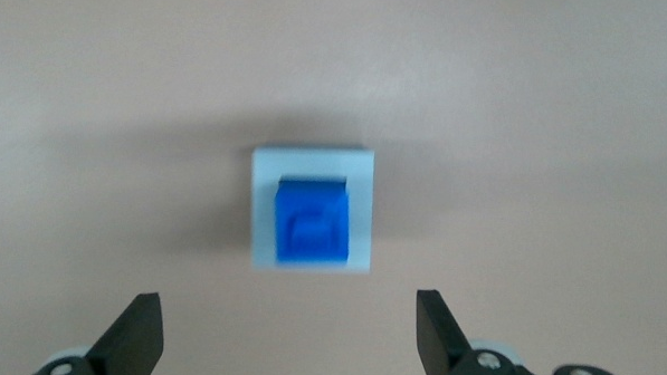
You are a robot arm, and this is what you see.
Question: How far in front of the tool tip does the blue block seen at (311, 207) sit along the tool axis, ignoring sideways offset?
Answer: Still 0.139 m.

